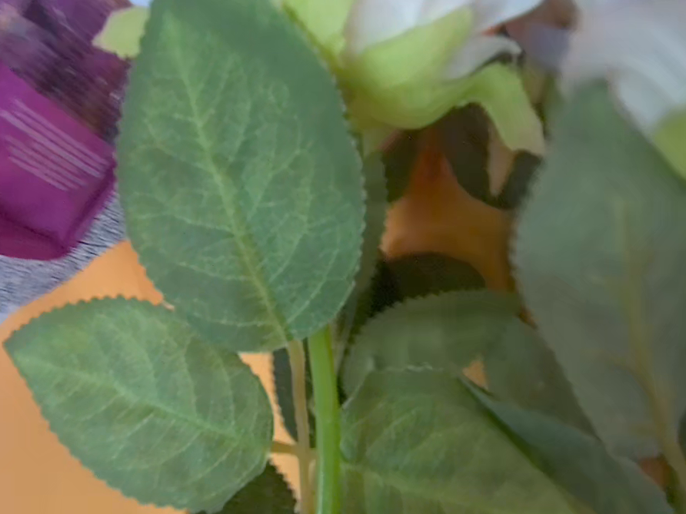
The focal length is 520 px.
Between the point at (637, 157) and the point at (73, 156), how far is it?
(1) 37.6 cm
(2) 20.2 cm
2
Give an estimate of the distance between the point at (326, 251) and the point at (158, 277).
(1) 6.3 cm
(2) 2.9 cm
2
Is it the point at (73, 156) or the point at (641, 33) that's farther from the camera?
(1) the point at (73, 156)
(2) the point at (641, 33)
1
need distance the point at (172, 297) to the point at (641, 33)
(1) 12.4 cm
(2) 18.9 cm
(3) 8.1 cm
3
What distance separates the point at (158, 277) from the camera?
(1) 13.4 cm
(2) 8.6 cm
2
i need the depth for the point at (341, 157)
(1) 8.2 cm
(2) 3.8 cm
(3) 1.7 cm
1
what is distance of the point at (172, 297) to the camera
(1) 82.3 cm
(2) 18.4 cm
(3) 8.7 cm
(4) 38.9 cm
3
